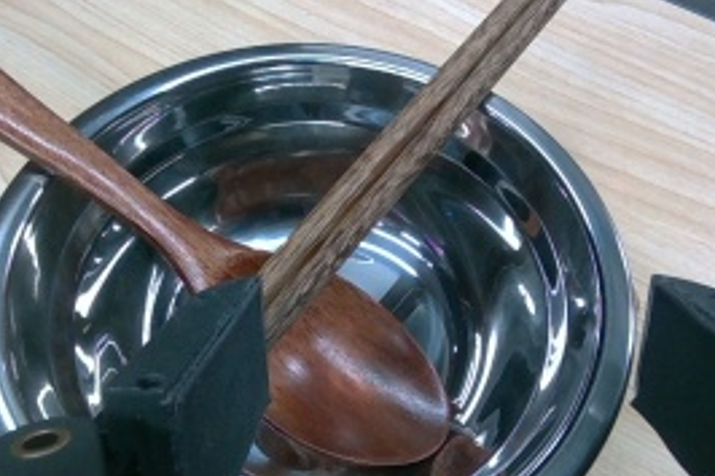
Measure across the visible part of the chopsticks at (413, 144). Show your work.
True size: about 1.2 cm
Opposite edges: (390, 123), (428, 157)
Size in pixels = sqrt((428 - 390)^2 + (157 - 123)^2) = 51 px
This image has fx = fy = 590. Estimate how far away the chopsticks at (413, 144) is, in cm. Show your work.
Distance = focal length * true size / size in pixels = 590 * 1.2 / 51 = 13.9 cm
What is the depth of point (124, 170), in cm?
12.9
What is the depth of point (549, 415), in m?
0.12
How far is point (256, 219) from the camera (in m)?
0.17
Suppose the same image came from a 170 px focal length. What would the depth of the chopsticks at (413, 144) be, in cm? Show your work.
Distance = focal length * true size / size in pixels = 170 * 1.2 / 51 = 4.0 cm
